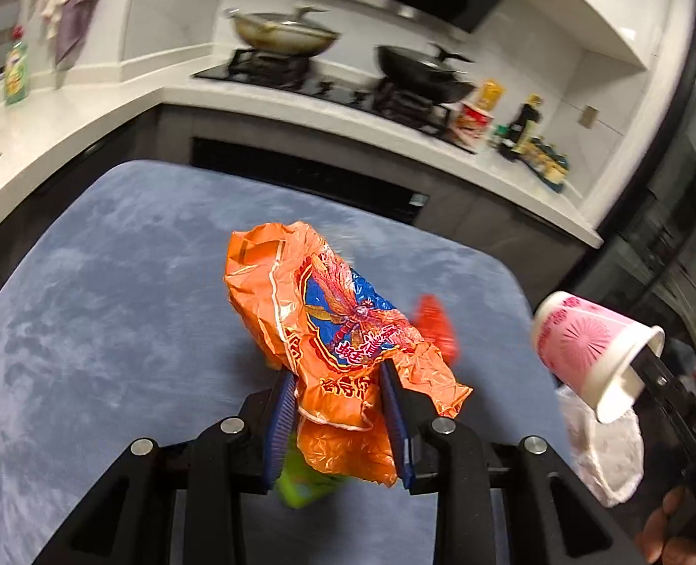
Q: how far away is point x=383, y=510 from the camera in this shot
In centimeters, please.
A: 18.7
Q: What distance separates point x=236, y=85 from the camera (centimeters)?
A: 57.6
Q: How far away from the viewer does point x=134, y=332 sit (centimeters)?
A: 21.5
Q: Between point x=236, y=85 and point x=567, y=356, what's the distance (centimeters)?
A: 76.1
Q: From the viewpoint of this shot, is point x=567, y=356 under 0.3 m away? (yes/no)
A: yes
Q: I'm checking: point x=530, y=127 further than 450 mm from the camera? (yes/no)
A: yes
